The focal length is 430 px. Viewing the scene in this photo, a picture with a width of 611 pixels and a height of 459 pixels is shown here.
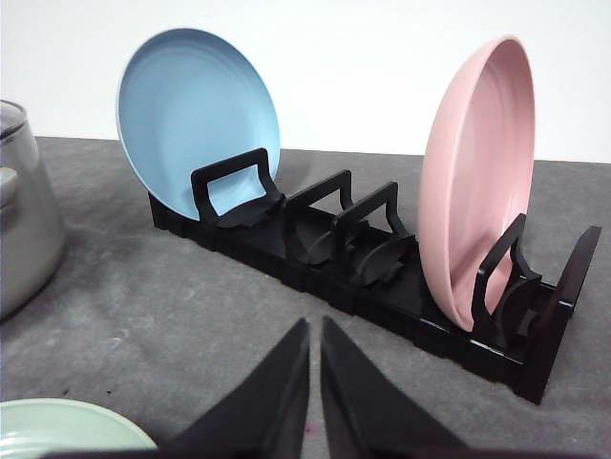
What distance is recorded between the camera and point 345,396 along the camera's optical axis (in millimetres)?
81

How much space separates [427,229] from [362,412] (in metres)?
0.18

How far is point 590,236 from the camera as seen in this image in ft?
1.02

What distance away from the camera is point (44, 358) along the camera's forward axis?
304mm

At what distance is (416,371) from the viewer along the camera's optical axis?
0.978 ft

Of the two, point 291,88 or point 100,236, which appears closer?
point 100,236

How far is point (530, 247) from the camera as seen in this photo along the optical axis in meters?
0.45

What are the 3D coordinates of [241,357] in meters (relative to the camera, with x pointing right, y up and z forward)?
(-0.052, -0.092, 0.307)

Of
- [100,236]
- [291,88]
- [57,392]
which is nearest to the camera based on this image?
[57,392]

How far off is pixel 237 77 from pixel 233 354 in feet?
1.05

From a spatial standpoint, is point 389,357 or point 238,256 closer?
point 389,357

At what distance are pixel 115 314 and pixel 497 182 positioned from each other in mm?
337

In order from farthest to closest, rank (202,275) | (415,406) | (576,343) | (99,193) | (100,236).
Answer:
(99,193)
(100,236)
(202,275)
(576,343)
(415,406)

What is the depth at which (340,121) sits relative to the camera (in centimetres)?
70.3

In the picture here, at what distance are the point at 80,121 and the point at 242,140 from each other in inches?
17.03

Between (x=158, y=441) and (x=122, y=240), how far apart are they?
253 millimetres

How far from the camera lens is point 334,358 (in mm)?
98

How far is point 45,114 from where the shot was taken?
773 mm

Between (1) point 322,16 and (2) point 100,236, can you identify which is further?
(1) point 322,16

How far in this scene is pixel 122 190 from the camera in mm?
566

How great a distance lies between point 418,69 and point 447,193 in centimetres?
48.2

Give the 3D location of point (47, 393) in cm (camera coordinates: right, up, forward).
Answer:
(-17.1, -10.6, 27.8)

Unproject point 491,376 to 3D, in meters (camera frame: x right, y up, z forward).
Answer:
(0.119, -0.099, 0.291)
